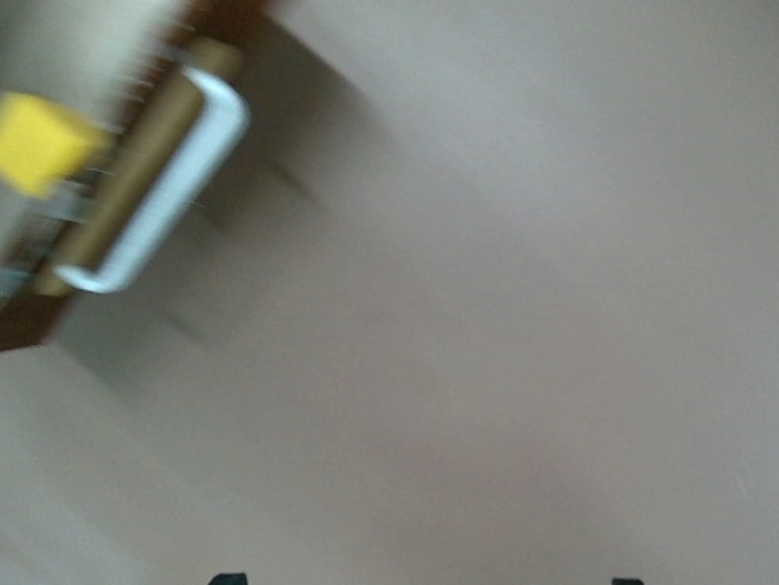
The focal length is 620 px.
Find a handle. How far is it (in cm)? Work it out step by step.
Pixel: (220, 127)
Endpoints: (91, 291), (225, 82)
Apparent span = √((225 - 91)² + (291 - 82)²) = 248 px
Real span ≈ 16.0 cm
Distance from the camera = focal length × real span / apparent span = 620 × 16.0 / 248 = 40.0 cm
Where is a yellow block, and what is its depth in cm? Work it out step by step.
Pixel: (32, 143)
Endpoints: (6, 183), (63, 106)
Apparent span = √((63 - 6)² + (183 - 106)²) = 96 px
Real span ≈ 6.0 cm
Distance from the camera = focal length × real span / apparent span = 620 × 6.0 / 96 = 38.8 cm
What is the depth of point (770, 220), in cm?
50.7
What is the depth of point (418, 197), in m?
0.534
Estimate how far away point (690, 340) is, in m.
0.526
